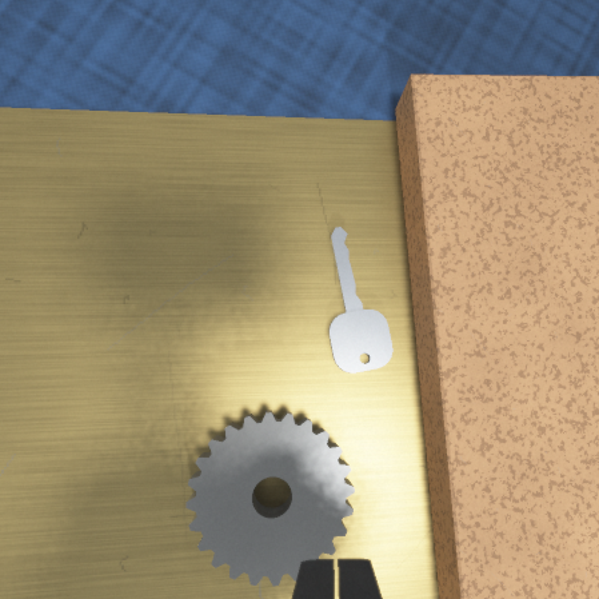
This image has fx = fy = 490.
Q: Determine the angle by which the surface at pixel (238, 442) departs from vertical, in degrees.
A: 90°.
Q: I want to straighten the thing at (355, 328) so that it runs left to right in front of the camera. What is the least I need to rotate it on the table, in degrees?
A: 79°.
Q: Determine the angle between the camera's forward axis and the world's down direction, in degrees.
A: 10°.
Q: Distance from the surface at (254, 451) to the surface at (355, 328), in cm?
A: 5.5 centimeters.
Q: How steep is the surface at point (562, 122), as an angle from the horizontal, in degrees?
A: 0°.
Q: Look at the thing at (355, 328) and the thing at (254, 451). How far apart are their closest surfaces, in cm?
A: 2.1 centimeters.
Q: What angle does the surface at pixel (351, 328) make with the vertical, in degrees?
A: 90°.
